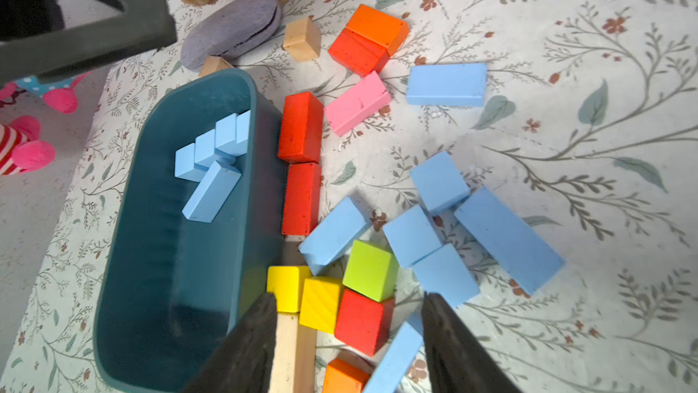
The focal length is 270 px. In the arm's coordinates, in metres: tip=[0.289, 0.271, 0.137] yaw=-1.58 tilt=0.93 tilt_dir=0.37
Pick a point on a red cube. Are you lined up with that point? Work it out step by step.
Red cube: at (365, 317)
Going straight down, the gripper lands at: (426, 290)
Error right in the picture ≈ -0.035 m
Error up in the picture ≈ -0.014 m
Picture right, in the arm's axes = (cos(yaw), sin(yaw)) = (cos(-1.58), sin(-1.58)) = (-0.009, -1.000)
Picture up, in the arm's axes = (-sin(yaw), cos(yaw)) = (1.000, -0.009)
Move = error right × picture right + error up × picture up = -0.035 × (-0.009, -1.000) + (-0.014) × (1.000, -0.009) = (-0.014, 0.035) m
New position = tip + move = (0.289, 0.271) + (-0.014, 0.035) = (0.275, 0.306) m
Length of the move = √((-0.014)² + 0.035²) = 0.038 m
Lined up (within 0.02 m)? 0.038 ≥ 0.02, so no
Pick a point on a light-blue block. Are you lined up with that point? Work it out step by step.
Light-blue block: at (503, 234)
Going straight down, the gripper lands at: (426, 290)
Error right in the picture ≈ 0.055 m
Error up in the picture ≈ 0.034 m
Picture right, in the arm's axes = (cos(yaw), sin(yaw)) = (cos(-1.58), sin(-1.58)) = (-0.009, -1.000)
Picture up, in the arm's axes = (-sin(yaw), cos(yaw)) = (1.000, -0.009)
Move = error right × picture right + error up × picture up = 0.055 × (-0.009, -1.000) + 0.034 × (1.000, -0.009) = (0.034, -0.055) m
New position = tip + move = (0.289, 0.271) + (0.034, -0.055) = (0.323, 0.216) m
Length of the move = √(0.034² + (-0.055)²) = 0.065 m
Lined up (within 0.02 m)? 0.065 ≥ 0.02, so no
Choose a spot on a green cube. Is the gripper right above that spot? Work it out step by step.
Green cube: at (372, 264)
Going straight down, the gripper lands at: (426, 290)
Error right in the picture ≈ -0.028 m
Error up in the picture ≈ 0.017 m
Picture right, in the arm's axes = (cos(yaw), sin(yaw)) = (cos(-1.58), sin(-1.58)) = (-0.009, -1.000)
Picture up, in the arm's axes = (-sin(yaw), cos(yaw)) = (1.000, -0.009)
Move = error right × picture right + error up × picture up = -0.028 × (-0.009, -1.000) + 0.017 × (1.000, -0.009) = (0.017, 0.028) m
New position = tip + move = (0.289, 0.271) + (0.017, 0.028) = (0.306, 0.299) m
Length of the move = √(0.017² + 0.028²) = 0.033 m
Lined up (within 0.02 m)? 0.033 ≥ 0.02, so no
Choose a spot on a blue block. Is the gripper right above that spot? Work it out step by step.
Blue block: at (447, 85)
Going straight down, the gripper lands at: (426, 290)
Error right in the picture ≈ 0.035 m
Error up in the picture ≈ 0.142 m
Picture right, in the arm's axes = (cos(yaw), sin(yaw)) = (cos(-1.58), sin(-1.58)) = (-0.009, -1.000)
Picture up, in the arm's axes = (-sin(yaw), cos(yaw)) = (1.000, -0.009)
Move = error right × picture right + error up × picture up = 0.035 × (-0.009, -1.000) + 0.142 × (1.000, -0.009) = (0.142, -0.036) m
New position = tip + move = (0.289, 0.271) + (0.142, -0.036) = (0.431, 0.235) m
Length of the move = √(0.142² + (-0.036)²) = 0.146 m
Lined up (within 0.02 m)? 0.146 ≥ 0.02, so no
